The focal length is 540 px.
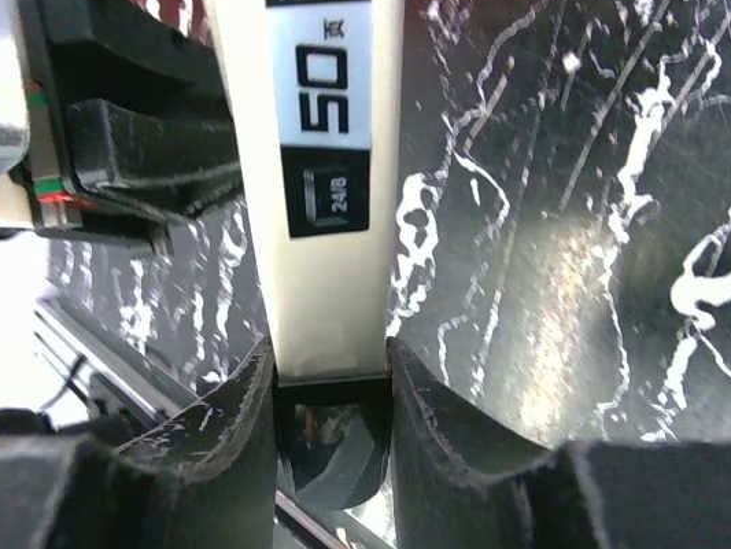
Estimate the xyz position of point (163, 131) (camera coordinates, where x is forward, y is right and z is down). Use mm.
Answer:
(159, -61, -43)

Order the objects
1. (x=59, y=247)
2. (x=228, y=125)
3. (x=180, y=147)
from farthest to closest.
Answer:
(x=59, y=247) > (x=228, y=125) > (x=180, y=147)

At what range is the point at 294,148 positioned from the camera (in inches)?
3.11

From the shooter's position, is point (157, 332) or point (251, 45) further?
point (157, 332)

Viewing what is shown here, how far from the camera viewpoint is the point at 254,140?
7.8 centimetres

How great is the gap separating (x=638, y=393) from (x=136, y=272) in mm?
424

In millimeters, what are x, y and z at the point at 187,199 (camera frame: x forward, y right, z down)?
(202, -68, -28)

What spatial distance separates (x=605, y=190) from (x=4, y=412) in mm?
465

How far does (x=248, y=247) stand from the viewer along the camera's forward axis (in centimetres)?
37.0

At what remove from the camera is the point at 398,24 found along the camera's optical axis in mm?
72

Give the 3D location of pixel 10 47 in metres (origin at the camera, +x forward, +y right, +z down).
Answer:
(0.090, -0.061, -0.039)

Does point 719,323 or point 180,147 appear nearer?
point 180,147

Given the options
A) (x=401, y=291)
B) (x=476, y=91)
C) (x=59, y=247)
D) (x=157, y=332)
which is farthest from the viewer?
(x=59, y=247)

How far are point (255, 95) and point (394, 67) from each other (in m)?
0.019

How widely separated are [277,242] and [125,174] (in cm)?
7.6

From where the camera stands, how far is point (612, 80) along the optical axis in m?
0.209

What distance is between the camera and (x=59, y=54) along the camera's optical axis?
0.139m

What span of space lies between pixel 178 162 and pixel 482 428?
0.126 m

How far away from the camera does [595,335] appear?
0.218 metres

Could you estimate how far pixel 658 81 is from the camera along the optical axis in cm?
19.8

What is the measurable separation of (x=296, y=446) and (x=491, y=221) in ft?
0.620

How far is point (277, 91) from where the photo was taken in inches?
2.88
